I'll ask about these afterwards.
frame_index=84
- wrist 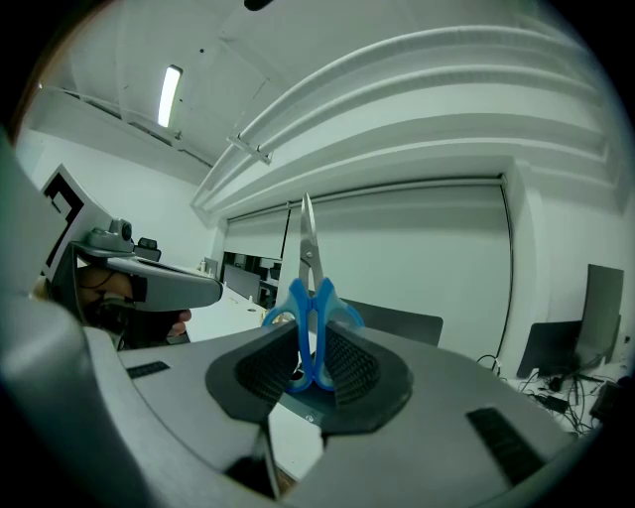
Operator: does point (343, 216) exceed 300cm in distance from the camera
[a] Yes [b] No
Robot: b
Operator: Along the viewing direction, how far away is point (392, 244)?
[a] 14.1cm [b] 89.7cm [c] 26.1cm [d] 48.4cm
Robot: b
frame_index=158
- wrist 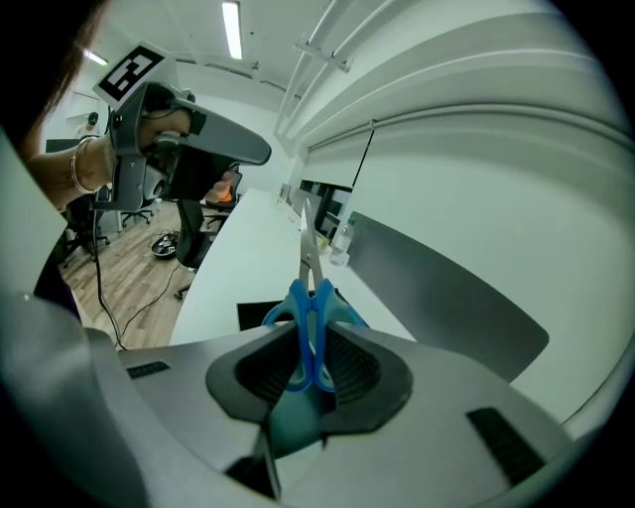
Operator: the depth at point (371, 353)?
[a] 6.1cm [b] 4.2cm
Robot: a
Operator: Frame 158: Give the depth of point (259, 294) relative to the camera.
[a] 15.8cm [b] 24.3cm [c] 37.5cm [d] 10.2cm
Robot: c
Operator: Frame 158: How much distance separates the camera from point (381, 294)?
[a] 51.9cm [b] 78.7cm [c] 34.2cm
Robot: a
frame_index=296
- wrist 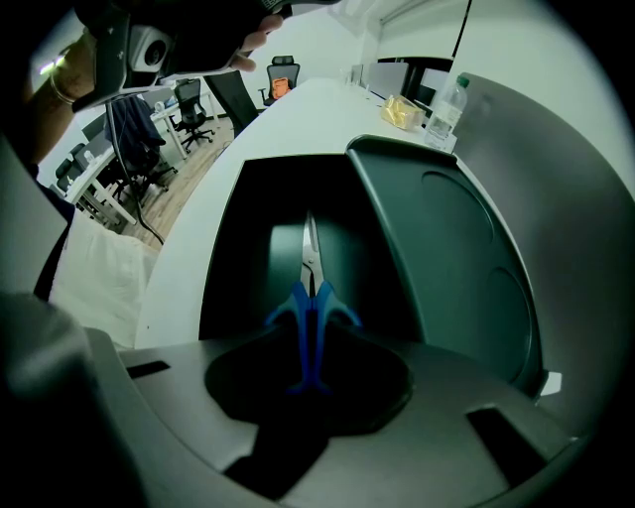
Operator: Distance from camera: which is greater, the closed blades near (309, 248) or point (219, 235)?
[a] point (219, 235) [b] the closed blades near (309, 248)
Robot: b
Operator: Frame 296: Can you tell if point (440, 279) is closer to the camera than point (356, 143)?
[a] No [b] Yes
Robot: b
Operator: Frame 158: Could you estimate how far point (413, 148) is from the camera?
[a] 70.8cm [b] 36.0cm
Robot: a
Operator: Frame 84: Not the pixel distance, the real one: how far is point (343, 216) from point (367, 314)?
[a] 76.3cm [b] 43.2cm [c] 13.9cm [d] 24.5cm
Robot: a
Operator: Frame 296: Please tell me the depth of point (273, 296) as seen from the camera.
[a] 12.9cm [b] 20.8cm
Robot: a
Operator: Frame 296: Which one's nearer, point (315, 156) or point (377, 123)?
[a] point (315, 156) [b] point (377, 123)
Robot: a
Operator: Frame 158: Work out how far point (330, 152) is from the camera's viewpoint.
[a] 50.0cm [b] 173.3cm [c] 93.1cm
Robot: b
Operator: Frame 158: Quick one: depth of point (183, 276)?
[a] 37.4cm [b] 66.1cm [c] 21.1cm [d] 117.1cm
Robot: d
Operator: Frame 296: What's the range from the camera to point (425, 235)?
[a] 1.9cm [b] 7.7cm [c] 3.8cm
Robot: b
